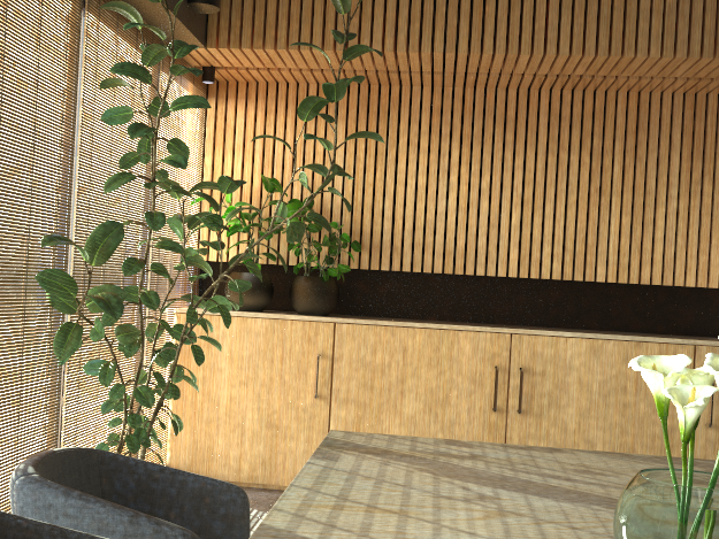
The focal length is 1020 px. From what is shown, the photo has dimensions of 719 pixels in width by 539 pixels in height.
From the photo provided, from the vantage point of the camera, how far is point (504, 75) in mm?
7407

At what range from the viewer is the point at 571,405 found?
7.17 metres

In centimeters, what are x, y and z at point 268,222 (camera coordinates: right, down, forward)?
(-71, -37, 798)

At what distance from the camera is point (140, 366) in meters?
5.34

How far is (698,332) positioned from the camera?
7.91 meters

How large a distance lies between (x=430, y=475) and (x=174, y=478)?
0.83 metres

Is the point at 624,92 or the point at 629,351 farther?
the point at 624,92

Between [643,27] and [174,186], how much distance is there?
332 centimetres

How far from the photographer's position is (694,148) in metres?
7.75

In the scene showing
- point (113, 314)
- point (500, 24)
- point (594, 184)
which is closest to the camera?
point (113, 314)

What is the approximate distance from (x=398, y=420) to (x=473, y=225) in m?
1.63

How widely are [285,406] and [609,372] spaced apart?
2.26m

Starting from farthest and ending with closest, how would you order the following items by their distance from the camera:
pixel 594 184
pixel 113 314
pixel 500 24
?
pixel 594 184
pixel 500 24
pixel 113 314

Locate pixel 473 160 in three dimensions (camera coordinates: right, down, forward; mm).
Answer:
(858, -829, 7859)

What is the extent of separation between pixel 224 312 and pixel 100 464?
2.23m

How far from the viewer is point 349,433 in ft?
13.1

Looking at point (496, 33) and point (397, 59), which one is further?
point (397, 59)

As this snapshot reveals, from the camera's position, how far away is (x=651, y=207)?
776cm

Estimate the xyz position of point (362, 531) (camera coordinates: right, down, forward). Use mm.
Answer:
(8, 619, 2406)

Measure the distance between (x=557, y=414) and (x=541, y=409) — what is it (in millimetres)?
112

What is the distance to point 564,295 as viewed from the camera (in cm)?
799

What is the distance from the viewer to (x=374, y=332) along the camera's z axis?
7282mm
